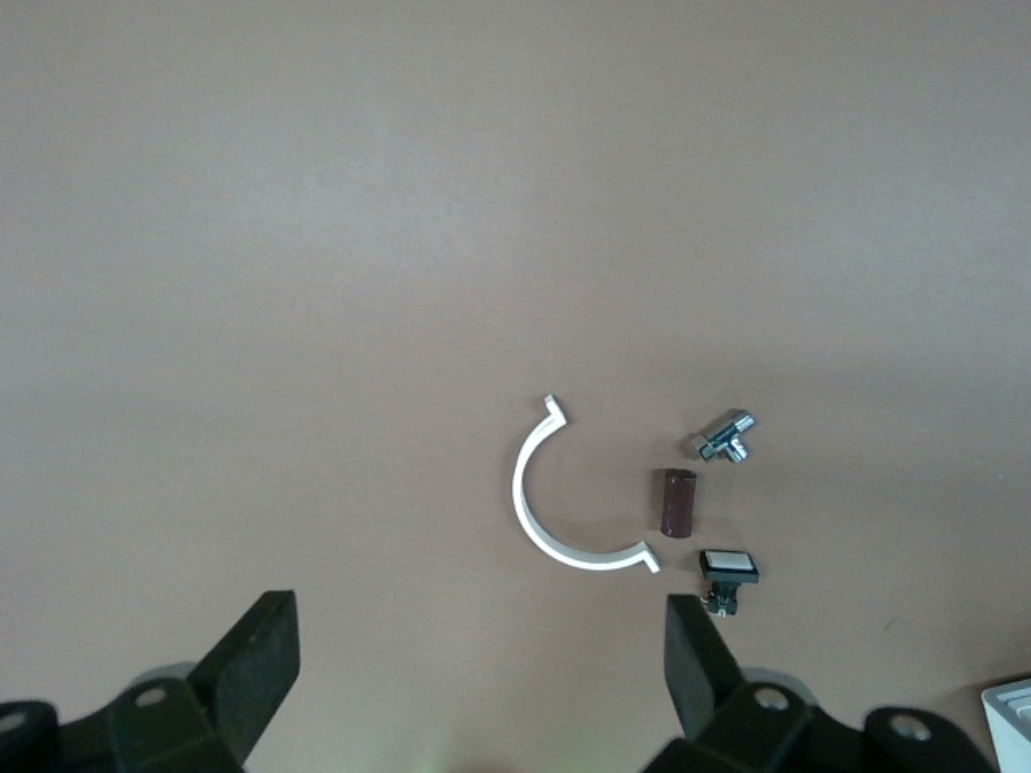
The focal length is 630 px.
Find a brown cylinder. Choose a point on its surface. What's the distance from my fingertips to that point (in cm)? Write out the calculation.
Where the fingertips would meet: at (481, 629), depth: about 16.4 cm
Brown cylinder: at (679, 495), depth: about 58.8 cm
Forward = object depth - fingertip depth = 58.8 - 16.4 = 42.4 cm
Right of the fingertips: about 16.0 cm
Down from the fingertips: about 3.4 cm
Straight-line distance = sqrt(forward^2 + right^2 + down^2) = sqrt(42.4^2 + 16.0^2 + 3.4^2) = 45.4 cm
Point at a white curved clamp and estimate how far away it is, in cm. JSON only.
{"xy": [600, 562], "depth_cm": 60.7}
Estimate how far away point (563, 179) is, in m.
0.565
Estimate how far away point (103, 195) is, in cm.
59.6
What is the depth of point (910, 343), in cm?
57.0
